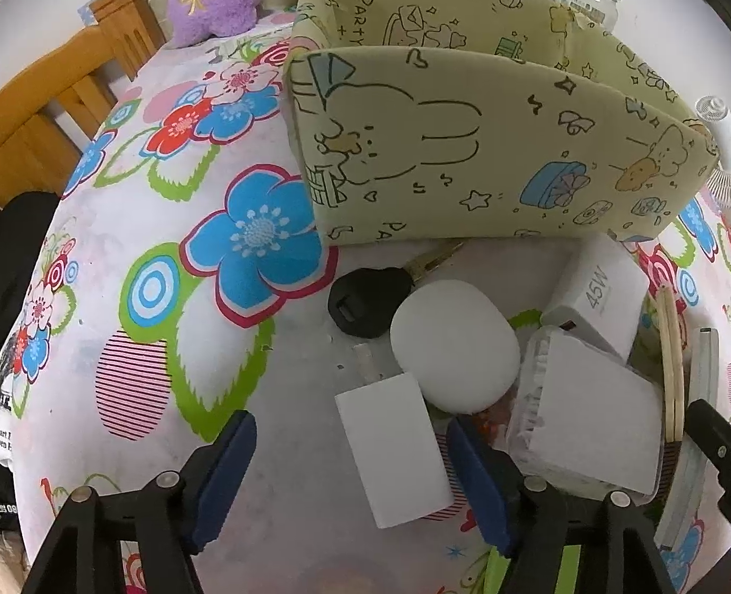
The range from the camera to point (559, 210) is 0.125 meters.
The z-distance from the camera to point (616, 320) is 0.113 meters.
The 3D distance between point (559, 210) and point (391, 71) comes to 0.100 meters.
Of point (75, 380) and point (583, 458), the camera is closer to point (583, 458).
